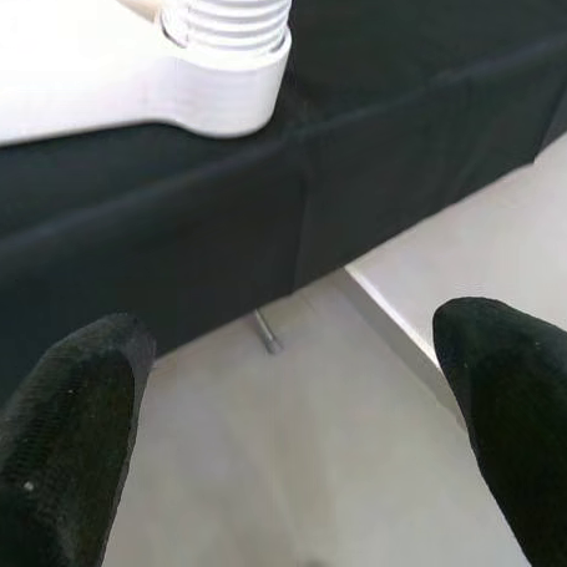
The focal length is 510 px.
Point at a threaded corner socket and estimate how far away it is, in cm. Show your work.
Pixel: (228, 42)
Edges: (160, 12), (288, 12)
Apparent size = 288 - 160 = 128 px
True size ≈ 5.1 cm
Distance = focal length * true size / apparent size = 510 * 5.1 / 128 = 20.3 cm
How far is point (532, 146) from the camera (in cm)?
41.2
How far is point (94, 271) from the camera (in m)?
0.233
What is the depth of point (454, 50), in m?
0.317
